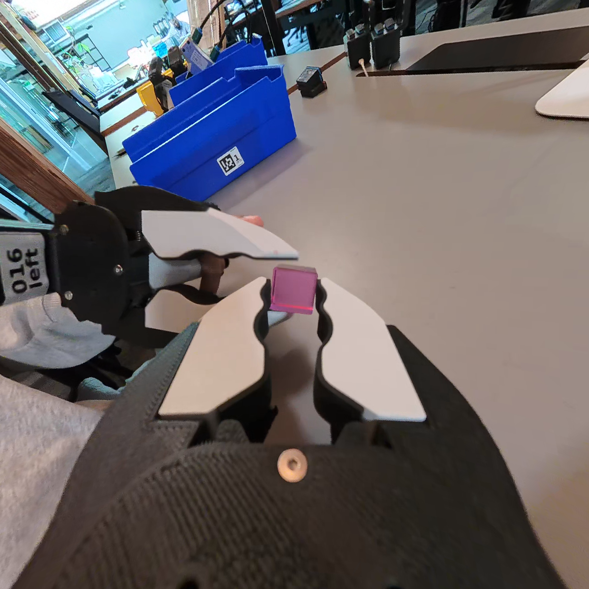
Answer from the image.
The grey counter @ (446, 223): more than 50 cm from the lens or not?
[1] No [2] Yes
Answer:
1
Where along the depth axis is the blue bin @ (210, 137), counting from the camera?
[1] 94.8 cm [2] 60.0 cm [3] 38.0 cm
Answer:
3
The point at (466, 96) is how far from the camera?
[1] 56.1 cm [2] 34.0 cm
Answer:
2
